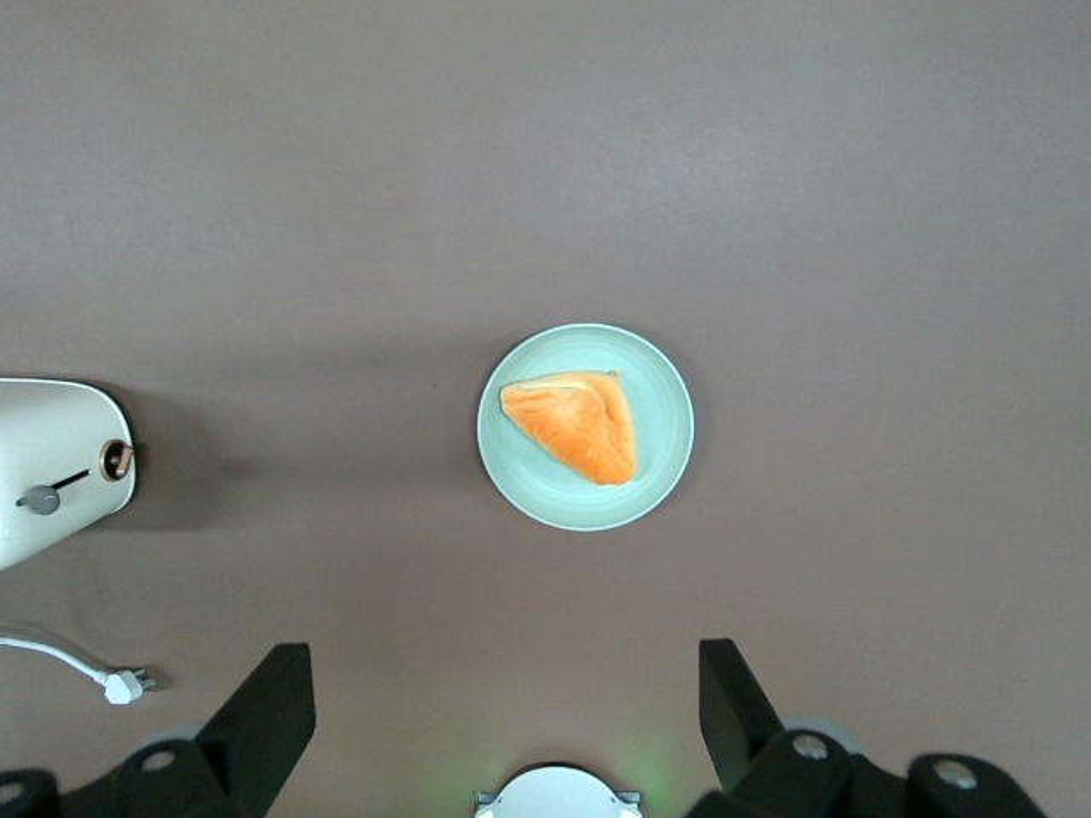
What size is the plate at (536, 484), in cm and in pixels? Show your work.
Actual size ≈ 20.1 cm
Edges: (478, 427), (692, 427)
Size in the image = 692 - 478 = 214 px
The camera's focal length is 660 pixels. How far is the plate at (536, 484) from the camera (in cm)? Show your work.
Depth = focal length × actual size / size in the image = 660 × 20.1 / 214 = 62.0 cm
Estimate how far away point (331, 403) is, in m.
0.64
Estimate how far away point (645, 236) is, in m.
0.59
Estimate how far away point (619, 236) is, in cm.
58.9
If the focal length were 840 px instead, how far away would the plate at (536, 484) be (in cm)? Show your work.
Depth = focal length × actual size / size in the image = 840 × 20.1 / 214 = 78.9 cm
